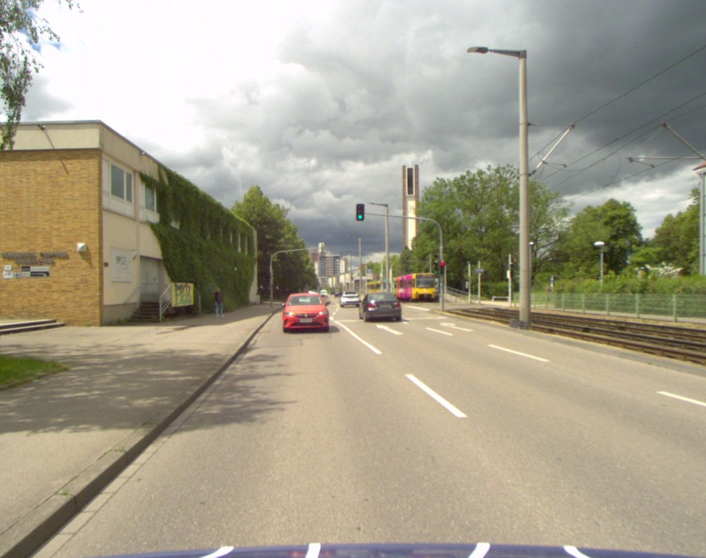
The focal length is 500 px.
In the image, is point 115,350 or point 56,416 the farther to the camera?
point 115,350

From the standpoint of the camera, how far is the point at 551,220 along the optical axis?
6469 cm

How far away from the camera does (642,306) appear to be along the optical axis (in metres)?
23.2

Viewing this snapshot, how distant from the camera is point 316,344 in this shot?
1492 cm

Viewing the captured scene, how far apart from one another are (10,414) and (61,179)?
16.1m

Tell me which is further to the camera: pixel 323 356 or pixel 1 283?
pixel 1 283

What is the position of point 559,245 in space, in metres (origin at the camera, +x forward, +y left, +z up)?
(75.36, -29.54, 4.83)

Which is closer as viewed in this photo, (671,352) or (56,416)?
(56,416)

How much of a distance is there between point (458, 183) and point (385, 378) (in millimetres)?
60890

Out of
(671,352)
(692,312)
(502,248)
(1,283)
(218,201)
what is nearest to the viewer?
(671,352)

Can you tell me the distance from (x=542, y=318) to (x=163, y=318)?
18830 mm

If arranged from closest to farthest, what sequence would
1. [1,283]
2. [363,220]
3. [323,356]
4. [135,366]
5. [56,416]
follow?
[56,416]
[135,366]
[323,356]
[1,283]
[363,220]

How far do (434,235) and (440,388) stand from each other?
6409 cm

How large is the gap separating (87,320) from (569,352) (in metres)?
17.3

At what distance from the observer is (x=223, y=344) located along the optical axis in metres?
14.3

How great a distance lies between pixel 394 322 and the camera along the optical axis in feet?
77.0

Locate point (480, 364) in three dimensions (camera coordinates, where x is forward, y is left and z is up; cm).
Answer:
(1049, -257, -178)

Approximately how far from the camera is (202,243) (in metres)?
32.6

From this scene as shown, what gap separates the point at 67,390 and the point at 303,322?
10.3 m

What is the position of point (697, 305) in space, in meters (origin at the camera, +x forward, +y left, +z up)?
(23.16, -14.97, -1.18)

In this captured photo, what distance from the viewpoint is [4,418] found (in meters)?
5.90

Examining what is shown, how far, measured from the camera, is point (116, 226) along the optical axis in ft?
68.4

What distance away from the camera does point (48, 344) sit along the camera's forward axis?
1413 centimetres
